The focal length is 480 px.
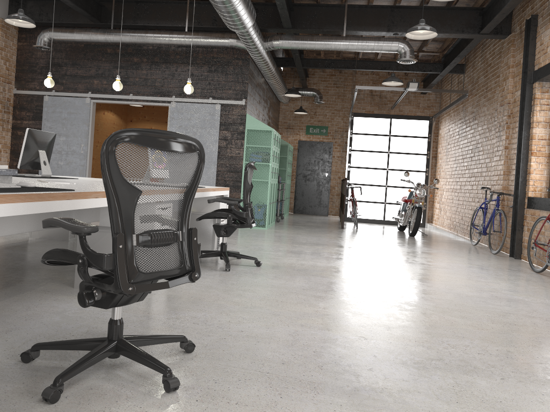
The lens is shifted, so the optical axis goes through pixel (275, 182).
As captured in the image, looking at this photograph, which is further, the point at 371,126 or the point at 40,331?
the point at 371,126

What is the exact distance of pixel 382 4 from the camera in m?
8.62

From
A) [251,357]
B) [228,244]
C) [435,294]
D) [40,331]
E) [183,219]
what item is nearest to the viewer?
[183,219]

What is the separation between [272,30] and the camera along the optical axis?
844cm

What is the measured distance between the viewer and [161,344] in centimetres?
251

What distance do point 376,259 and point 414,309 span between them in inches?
92.6

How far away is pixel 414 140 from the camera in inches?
522

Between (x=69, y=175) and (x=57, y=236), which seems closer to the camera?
(x=57, y=236)

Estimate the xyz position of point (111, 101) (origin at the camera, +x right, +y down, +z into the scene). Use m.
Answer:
(-3.10, -1.53, 9.02)

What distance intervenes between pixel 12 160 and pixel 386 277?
777 centimetres

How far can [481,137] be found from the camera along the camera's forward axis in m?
9.17

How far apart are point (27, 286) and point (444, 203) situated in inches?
401

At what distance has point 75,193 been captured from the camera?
2.54 metres

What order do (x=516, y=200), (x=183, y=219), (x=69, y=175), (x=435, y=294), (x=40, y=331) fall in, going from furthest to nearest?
(x=69, y=175) > (x=516, y=200) > (x=435, y=294) > (x=40, y=331) > (x=183, y=219)

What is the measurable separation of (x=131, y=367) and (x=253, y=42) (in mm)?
6266

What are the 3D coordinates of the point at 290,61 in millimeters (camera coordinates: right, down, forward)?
(360, -2835, 11179)

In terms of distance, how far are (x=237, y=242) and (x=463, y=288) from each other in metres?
3.14

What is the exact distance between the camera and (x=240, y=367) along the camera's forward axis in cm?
228

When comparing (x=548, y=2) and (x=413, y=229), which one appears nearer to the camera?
(x=548, y=2)

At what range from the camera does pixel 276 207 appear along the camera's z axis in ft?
38.5

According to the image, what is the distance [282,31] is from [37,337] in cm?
706

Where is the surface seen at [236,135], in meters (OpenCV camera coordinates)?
(-0.71, -0.84, 8.73)

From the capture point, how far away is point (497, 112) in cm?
836
